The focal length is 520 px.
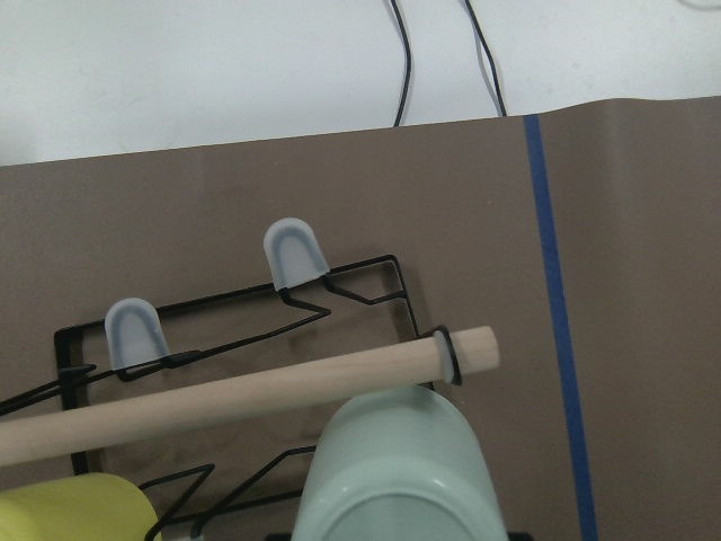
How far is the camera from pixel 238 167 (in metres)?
0.37

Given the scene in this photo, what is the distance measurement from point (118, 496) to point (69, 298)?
0.17m

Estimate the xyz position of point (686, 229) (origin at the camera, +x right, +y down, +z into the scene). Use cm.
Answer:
(21.6, -2.9, 34.6)

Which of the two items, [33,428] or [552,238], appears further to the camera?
[552,238]

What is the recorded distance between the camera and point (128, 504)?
9.49 inches

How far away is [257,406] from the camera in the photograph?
16.4 cm

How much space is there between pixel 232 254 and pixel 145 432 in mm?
206

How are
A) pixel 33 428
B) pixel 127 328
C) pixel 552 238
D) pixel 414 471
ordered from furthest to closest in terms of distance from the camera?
pixel 552 238 → pixel 127 328 → pixel 33 428 → pixel 414 471

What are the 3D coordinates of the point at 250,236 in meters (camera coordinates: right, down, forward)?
(-0.076, -0.025, 0.362)

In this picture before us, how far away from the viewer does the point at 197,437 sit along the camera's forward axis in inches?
13.32

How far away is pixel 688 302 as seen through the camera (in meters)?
0.34

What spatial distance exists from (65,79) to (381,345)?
402 mm

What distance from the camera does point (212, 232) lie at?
36.3 centimetres

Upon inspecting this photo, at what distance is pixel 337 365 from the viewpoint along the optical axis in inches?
6.53

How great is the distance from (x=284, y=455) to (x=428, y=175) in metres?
0.21

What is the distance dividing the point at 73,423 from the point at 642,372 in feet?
1.05

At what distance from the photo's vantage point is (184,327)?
0.35 m

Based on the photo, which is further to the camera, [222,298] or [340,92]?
[340,92]

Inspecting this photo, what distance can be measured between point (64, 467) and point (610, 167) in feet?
1.35

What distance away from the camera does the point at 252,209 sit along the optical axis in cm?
36.4

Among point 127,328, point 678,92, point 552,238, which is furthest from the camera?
point 678,92

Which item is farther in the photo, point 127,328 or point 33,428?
point 127,328

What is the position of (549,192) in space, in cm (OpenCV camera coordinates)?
(12.8, -5.5, 35.4)
